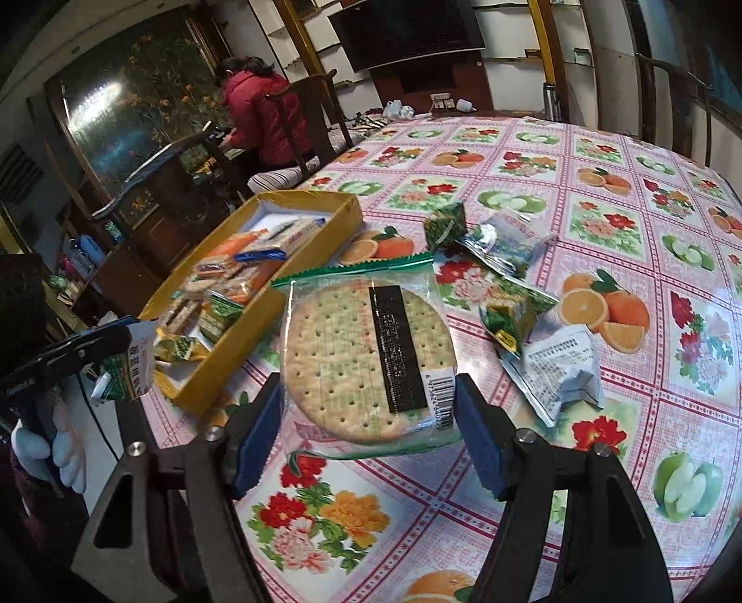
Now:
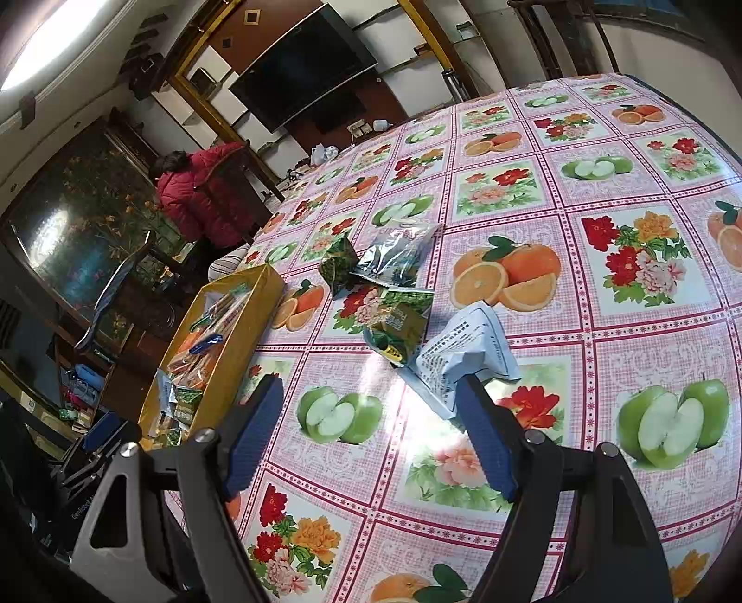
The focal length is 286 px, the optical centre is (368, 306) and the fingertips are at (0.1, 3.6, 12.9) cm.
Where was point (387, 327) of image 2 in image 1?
[512, 314]
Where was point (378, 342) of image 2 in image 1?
[491, 324]
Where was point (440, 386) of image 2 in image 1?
[552, 393]
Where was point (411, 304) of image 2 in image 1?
[536, 302]
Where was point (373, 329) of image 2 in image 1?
[490, 309]
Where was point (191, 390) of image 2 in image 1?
[229, 302]
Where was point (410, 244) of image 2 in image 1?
[526, 240]
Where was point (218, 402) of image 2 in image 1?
[256, 325]
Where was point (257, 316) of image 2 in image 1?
[327, 244]
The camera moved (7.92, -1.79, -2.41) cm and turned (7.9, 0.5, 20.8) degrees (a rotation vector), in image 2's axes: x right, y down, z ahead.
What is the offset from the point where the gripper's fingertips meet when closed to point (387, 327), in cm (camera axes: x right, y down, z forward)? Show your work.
Match in image 1: (512, 314)
Lens distortion: too large to triangulate
Estimated depth ≈ 19.6 cm
Right of the camera = (x − centre x) × depth / focal length = (387 − 368) × 19.6 / 286 = 1.3 cm
Down from the camera = (y − centre y) × depth / focal length = (327 − 306) × 19.6 / 286 = 1.4 cm
Offset = (right, down, depth) − fingertips = (1.3, 1.4, 19.6) − (0.1, 3.6, 12.9) = (1.2, -2.2, 6.7) cm
Between the fingers? no
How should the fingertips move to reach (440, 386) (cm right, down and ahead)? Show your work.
Match in image 1: (552, 393)
Lens distortion: too large to triangulate
Estimated depth ≈ 15.7 cm
Right of the camera ≈ 4.1 cm
Down from the camera ≈ 4.6 cm
Offset = (right, down, depth) − fingertips = (4.1, 4.6, 15.7) − (0.1, 3.6, 12.9) = (4.0, 1.0, 2.8) cm
Between the fingers? no
